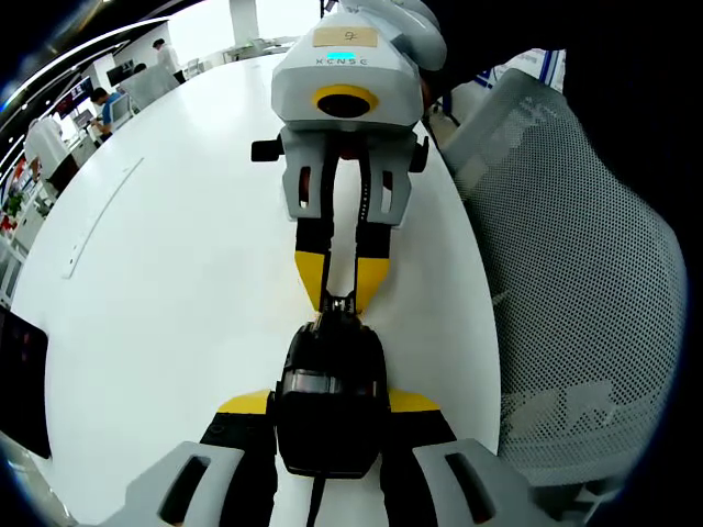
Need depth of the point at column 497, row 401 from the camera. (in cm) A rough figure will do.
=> 14
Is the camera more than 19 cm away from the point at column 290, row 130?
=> nope
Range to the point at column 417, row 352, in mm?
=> 168
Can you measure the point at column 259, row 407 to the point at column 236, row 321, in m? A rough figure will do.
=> 0.11
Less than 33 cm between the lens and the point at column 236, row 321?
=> yep
